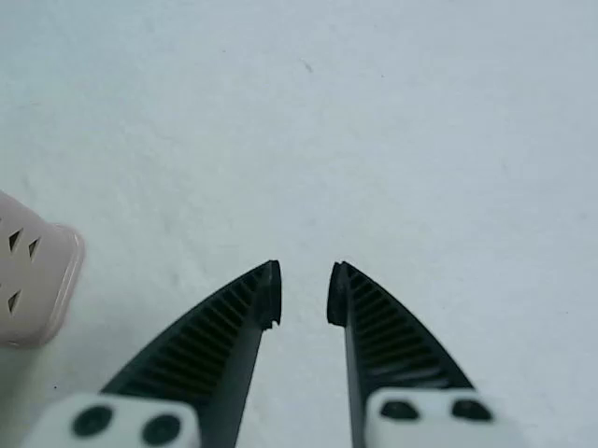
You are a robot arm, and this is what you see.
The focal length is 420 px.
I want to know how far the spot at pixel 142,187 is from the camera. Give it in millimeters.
I'd say 277 millimeters.

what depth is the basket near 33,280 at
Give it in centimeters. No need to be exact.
22 centimeters or so.

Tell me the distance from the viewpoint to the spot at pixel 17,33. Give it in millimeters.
The depth is 306 millimeters.

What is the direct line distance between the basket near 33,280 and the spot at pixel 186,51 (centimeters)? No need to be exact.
Straight line: 19 centimeters.

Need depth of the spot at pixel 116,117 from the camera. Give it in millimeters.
Its depth is about 291 millimeters.

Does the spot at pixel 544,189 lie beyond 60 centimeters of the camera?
No

